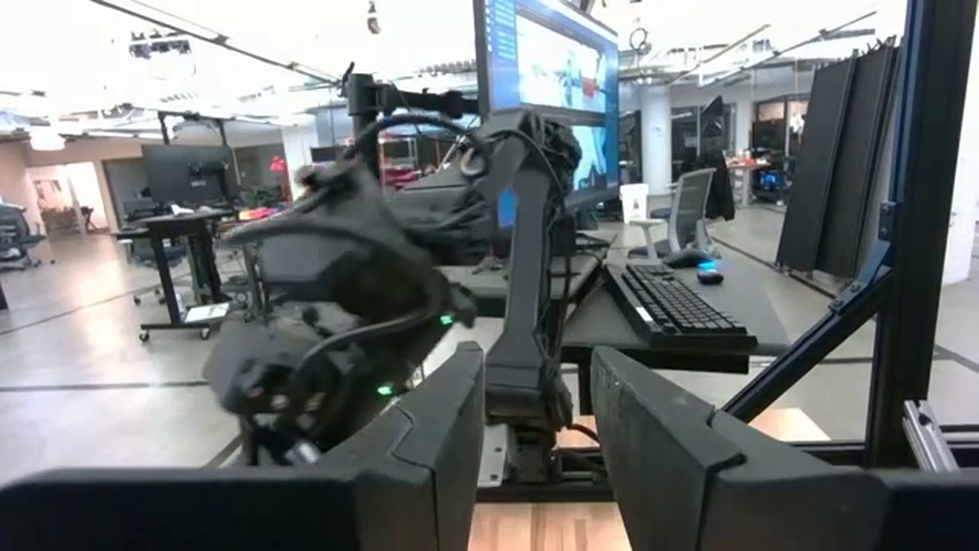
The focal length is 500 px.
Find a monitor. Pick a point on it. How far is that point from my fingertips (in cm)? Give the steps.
Where the fingertips would meet: at (539, 366), depth ≈ 11.0 cm
Monitor: at (191, 181), depth ≈ 376.0 cm
Forward = object depth - fingertip depth = 376.0 - 11.0 = 365.0 cm
Right of the fingertips ≈ -232.2 cm
Down from the fingertips ≈ -77.5 cm
Total distance = √(forward² + right² + down²) = √(365.0² + (-232.2)² + (-77.5)²) = 439.5 cm
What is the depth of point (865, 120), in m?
3.440
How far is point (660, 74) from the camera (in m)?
4.969
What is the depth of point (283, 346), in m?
0.291
